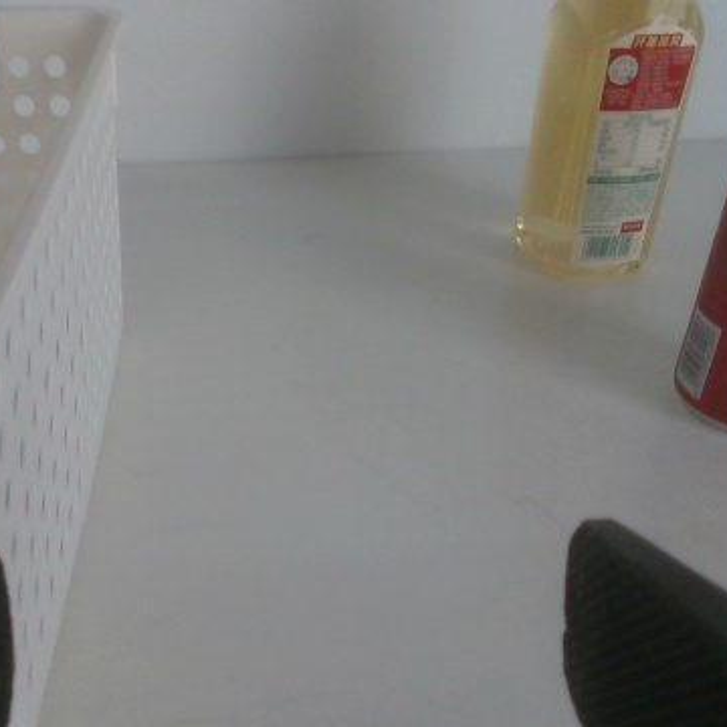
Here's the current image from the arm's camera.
From the camera's view, which way would the yellow-liquid bottle at (622, 41) have to be slid to move it toward the gripper, right or left?
Options: left | right
=> left
Is a left pan the correct fix for the yellow-liquid bottle at (622, 41) being off-centre?
Options: yes | no
=> no
